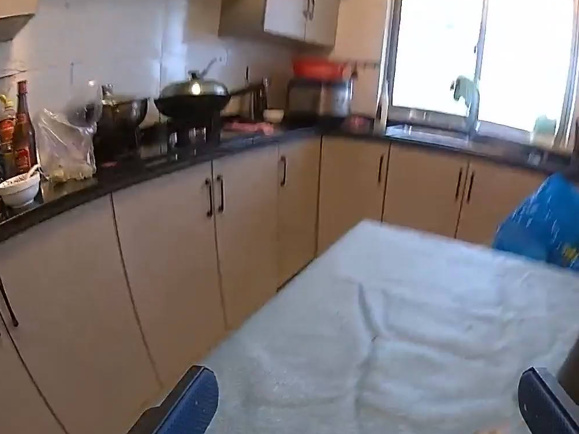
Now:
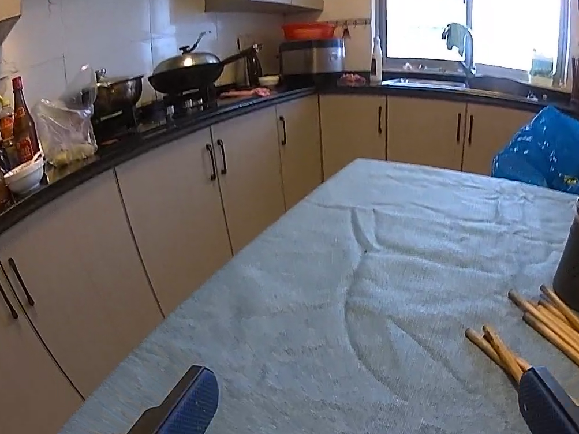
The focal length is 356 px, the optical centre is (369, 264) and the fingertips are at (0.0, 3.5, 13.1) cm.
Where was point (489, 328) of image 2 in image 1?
[496, 431]
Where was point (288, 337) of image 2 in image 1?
[299, 433]
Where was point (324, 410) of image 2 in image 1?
out of view
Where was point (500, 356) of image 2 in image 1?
out of view
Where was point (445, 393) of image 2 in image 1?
out of view
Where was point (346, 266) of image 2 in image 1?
[356, 354]
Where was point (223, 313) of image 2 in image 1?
[233, 399]
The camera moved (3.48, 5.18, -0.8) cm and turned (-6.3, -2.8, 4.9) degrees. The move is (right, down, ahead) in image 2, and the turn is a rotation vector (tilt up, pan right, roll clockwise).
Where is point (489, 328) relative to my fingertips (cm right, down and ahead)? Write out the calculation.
In image 1: (496, 431)
Lens distortion: too large to triangulate
Depth ~ 28.7 cm
Right of the camera ~ 10.2 cm
Down from the camera ~ 5.4 cm
From the fingertips = (right, down, depth) - fingertips = (10.2, 5.4, 28.7) - (0.0, 3.5, 13.1) = (10.2, 1.9, 15.6) cm
Would the fingertips close on that exact spot? no
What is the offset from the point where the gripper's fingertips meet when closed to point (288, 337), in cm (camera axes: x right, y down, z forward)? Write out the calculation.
In image 1: (299, 433)
Lens distortion: too large to triangulate
Depth ~ 28.9 cm
Right of the camera ~ -6.8 cm
Down from the camera ~ 6.1 cm
From the fingertips = (right, down, depth) - fingertips = (-6.8, 6.1, 28.9) - (0.0, 3.5, 13.1) = (-6.8, 2.6, 15.8) cm
Would the fingertips close on that exact spot? no
